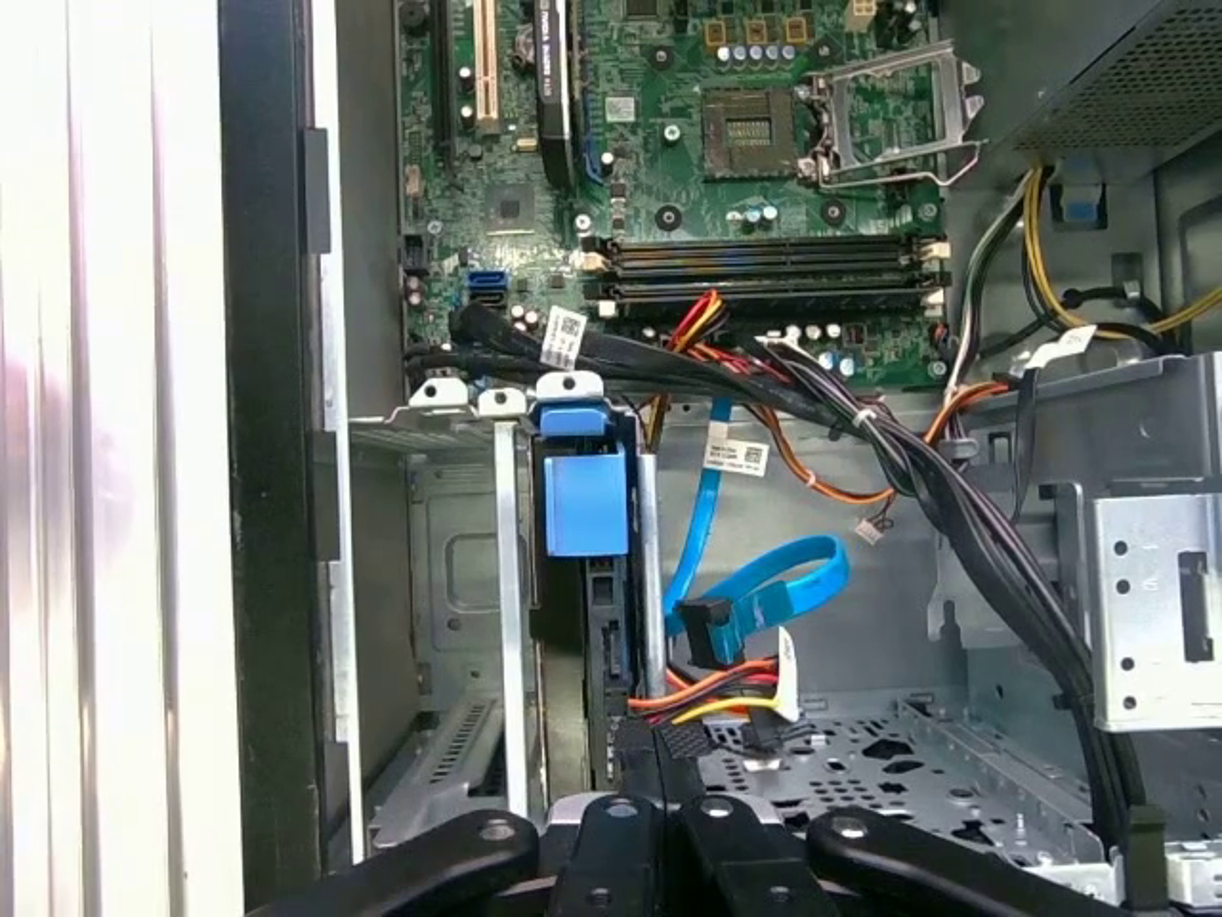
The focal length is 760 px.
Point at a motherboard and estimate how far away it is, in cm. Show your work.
Position in the image: (617, 161)
Opposite edges: (401, 193), (940, 193)
Size in pixels = 940 - 401 = 539 px
True size ≈ 24.3 cm
Distance from the camera = focal length · true size / size in pixels = 760 · 24.3 / 539 = 34.3 cm
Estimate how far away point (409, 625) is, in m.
0.336
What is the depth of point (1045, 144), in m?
0.311
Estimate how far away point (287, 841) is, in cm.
17.8
